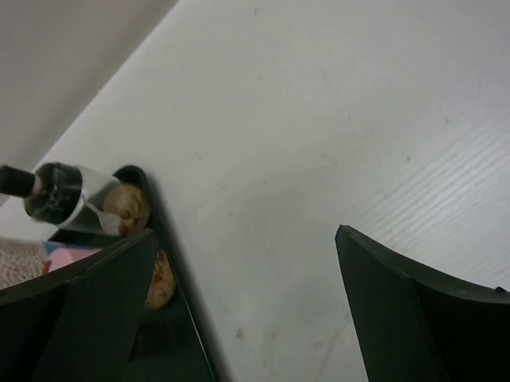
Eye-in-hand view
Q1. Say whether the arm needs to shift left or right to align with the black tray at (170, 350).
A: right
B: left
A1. B: left

